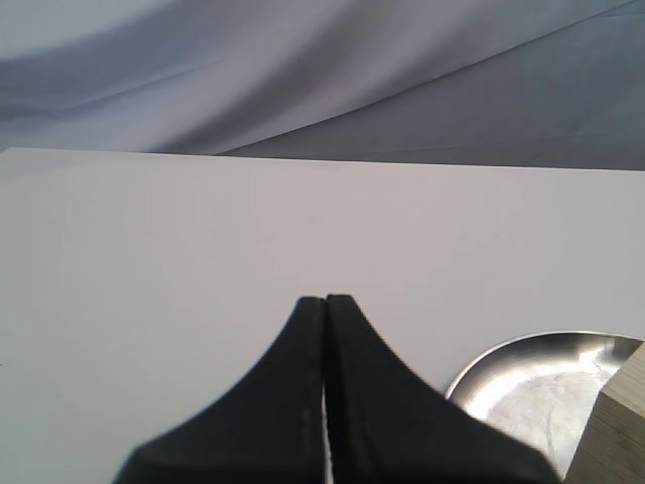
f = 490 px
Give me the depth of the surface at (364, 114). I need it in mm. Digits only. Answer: 1060
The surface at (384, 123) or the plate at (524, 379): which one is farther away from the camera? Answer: surface at (384, 123)
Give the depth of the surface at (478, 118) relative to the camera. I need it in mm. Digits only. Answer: 1062
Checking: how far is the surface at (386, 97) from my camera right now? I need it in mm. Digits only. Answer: 1040
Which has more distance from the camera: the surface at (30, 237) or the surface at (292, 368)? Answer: surface at (30, 237)
